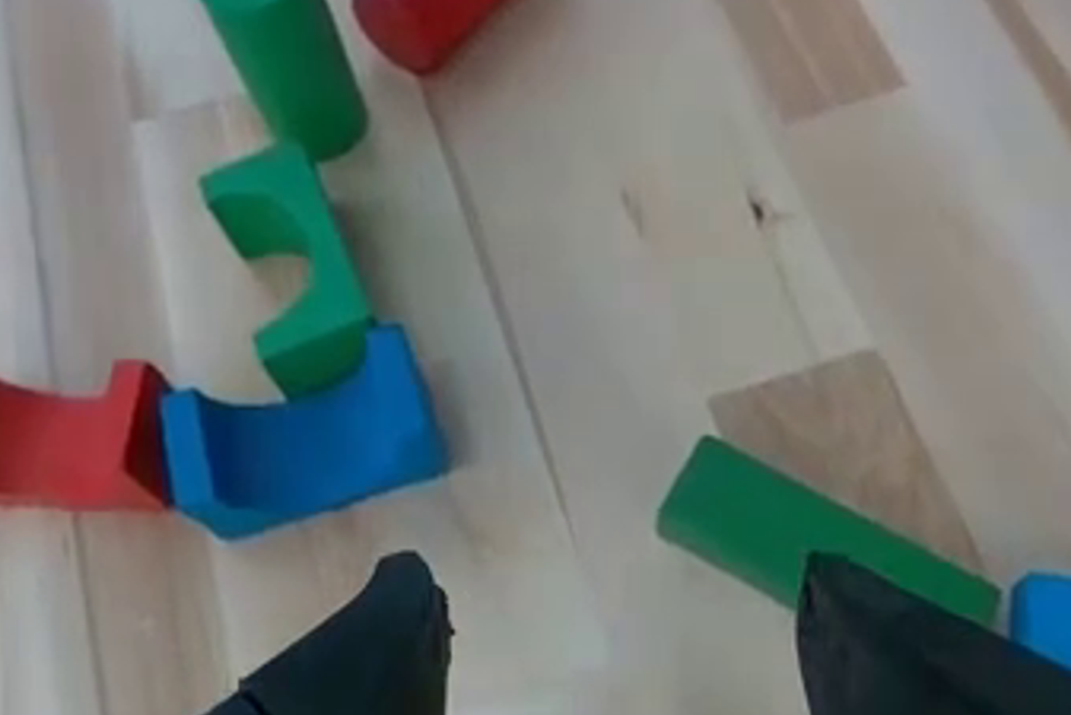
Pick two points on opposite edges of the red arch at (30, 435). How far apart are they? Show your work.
Actual size: about 3.1 cm
Opposite edges: (29, 506), (31, 388)
Apparent size = sqrt((31 - 29)^2 + (506 - 388)^2) = 118 px
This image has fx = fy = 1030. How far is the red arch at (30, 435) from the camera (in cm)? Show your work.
Distance = focal length * actual size / apparent size = 1030 * 3.1 / 118 = 27.1 cm
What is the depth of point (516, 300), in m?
0.28
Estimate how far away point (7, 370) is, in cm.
28.6
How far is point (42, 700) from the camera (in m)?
0.25
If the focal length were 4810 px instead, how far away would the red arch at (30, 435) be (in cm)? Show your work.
Distance = focal length * actual size / apparent size = 4810 * 3.1 / 118 = 126.4 cm
